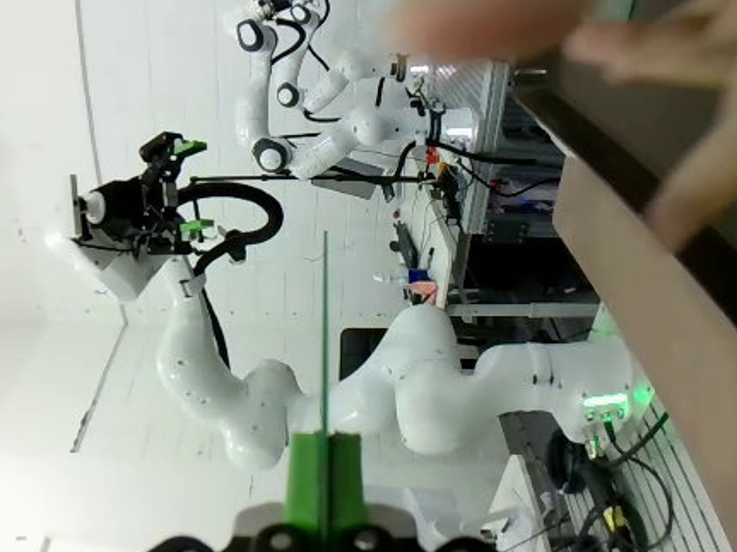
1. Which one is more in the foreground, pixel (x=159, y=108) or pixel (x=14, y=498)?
pixel (x=14, y=498)
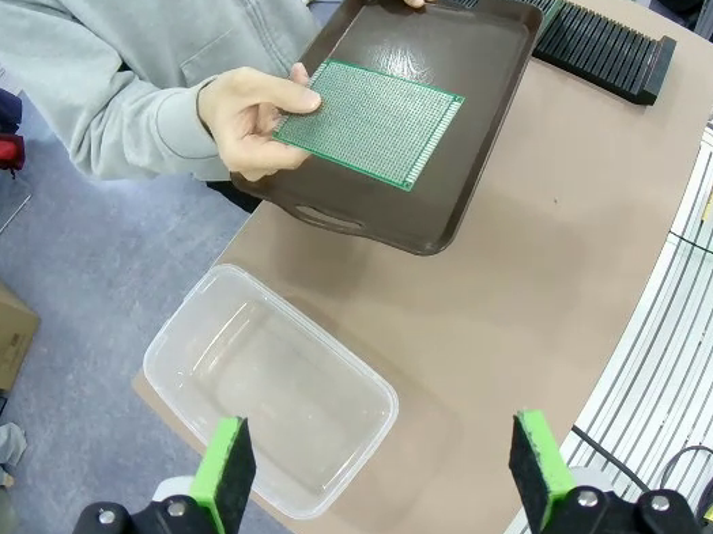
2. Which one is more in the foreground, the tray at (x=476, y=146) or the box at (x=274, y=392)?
the tray
